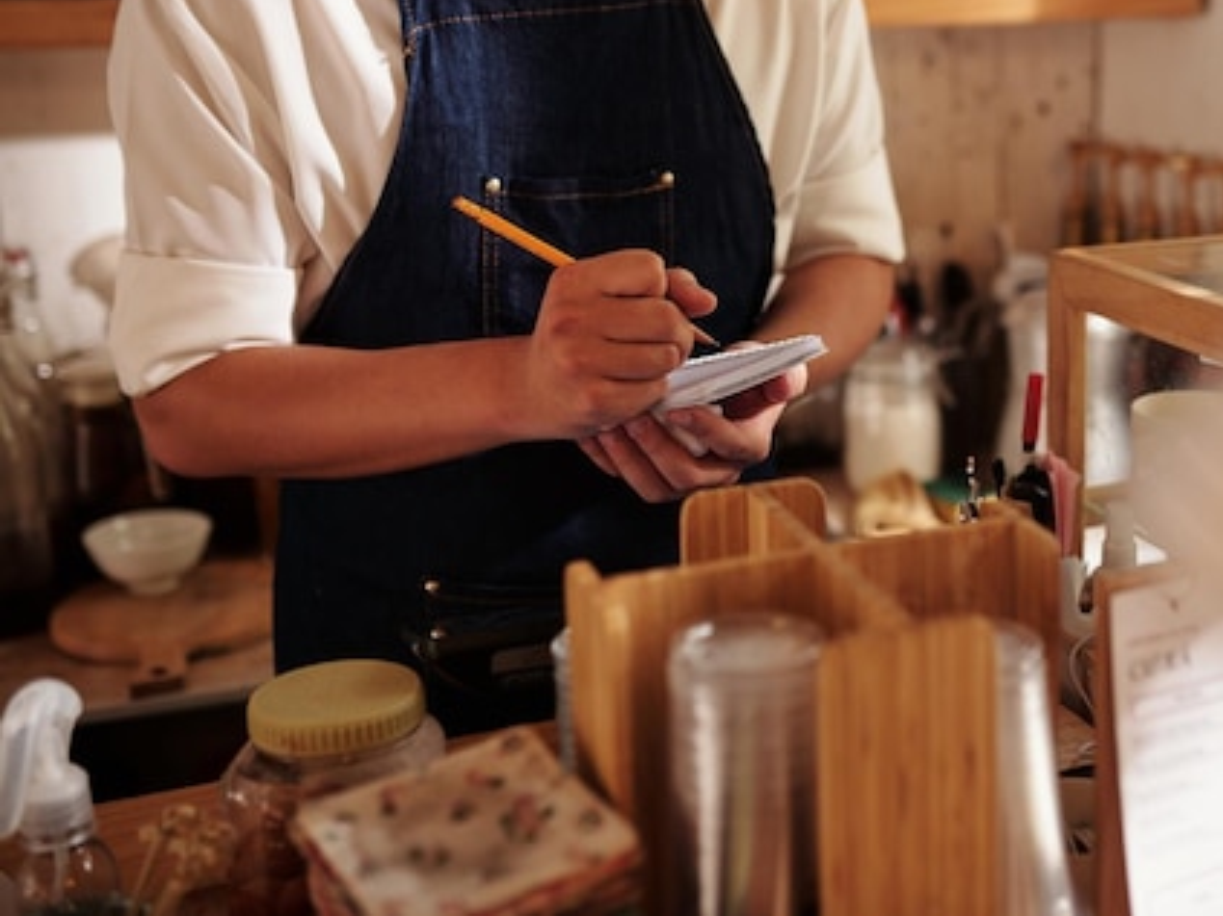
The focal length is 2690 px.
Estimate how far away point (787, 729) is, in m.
1.246
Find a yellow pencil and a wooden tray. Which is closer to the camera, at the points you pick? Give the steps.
Yellow pencil: at (536, 247), depth ≈ 160.8 cm
Wooden tray: at (166, 622), depth ≈ 216.1 cm
Compare the depths: 160.8 < 216.1
Closer: yellow pencil
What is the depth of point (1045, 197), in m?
2.701
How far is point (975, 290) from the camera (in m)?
2.640
